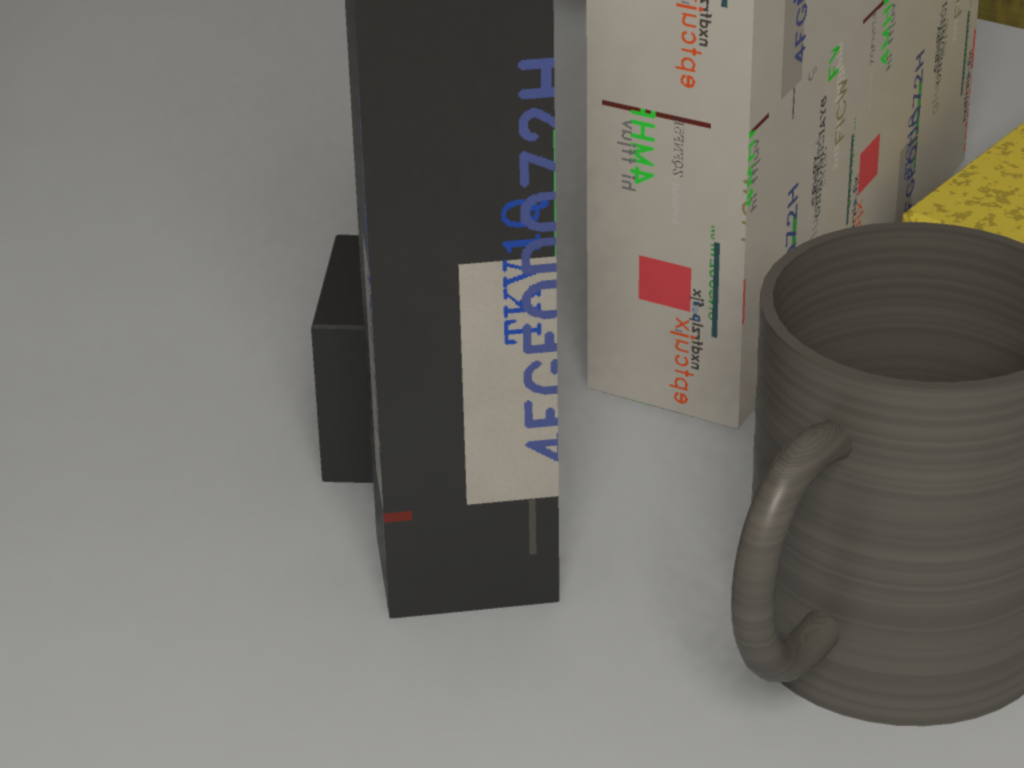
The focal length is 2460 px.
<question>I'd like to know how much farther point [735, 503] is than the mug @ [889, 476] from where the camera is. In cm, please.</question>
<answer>about 11.9cm</answer>
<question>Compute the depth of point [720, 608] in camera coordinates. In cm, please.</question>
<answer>about 64.5cm</answer>
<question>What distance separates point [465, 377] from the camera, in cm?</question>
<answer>about 60.6cm</answer>
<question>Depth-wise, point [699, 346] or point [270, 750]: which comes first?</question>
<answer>point [270, 750]</answer>
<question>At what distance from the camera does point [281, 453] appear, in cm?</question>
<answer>about 71.0cm</answer>
